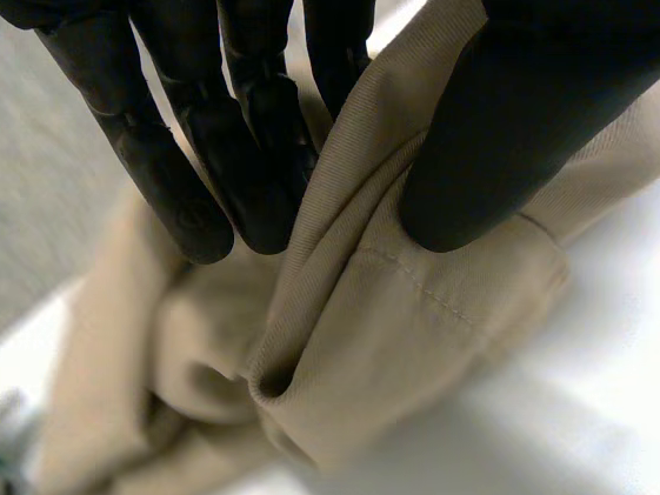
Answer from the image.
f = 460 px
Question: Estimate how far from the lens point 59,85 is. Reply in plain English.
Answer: 0.491 m from the camera.

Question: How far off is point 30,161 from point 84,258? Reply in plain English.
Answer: Just about 0.121 m.

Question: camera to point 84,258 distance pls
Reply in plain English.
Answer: Roughly 0.541 m from the viewpoint.

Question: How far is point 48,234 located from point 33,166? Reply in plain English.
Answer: approx 0.077 m

